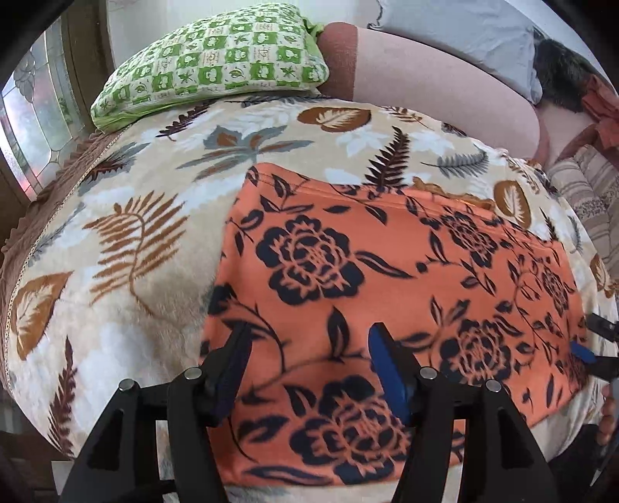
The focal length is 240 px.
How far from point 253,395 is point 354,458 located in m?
0.07

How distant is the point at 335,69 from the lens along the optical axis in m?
0.42

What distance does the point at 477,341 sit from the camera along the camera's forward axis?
5.68 inches

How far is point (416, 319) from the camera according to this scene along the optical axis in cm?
15.5

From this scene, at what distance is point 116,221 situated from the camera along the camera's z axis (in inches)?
8.11

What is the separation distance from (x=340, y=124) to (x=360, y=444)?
426 millimetres

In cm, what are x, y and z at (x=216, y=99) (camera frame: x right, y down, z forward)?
(-18.5, -33.6, 36.7)

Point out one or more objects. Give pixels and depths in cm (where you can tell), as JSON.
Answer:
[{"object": "patterned glass window", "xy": [35, 128]}, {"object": "long pink bolster", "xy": [437, 89], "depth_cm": 40.8}, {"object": "straight stitched hem", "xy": [348, 190], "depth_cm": 22.6}, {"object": "green checked pillow", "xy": [217, 70], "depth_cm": 30.0}, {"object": "beige leaf-print blanket", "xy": [128, 232], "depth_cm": 19.7}]

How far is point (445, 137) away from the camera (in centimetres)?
39.5

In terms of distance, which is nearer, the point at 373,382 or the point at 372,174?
the point at 373,382

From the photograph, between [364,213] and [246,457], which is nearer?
[246,457]

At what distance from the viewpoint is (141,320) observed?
0.14 m

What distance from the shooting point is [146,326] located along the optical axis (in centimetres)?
14.2

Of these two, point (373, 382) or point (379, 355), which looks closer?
point (379, 355)

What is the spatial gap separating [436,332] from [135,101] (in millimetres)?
587

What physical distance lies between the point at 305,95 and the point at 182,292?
45.5 centimetres

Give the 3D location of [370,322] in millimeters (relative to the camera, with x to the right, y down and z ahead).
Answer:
(41, 37, 151)

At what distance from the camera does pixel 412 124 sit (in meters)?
0.40
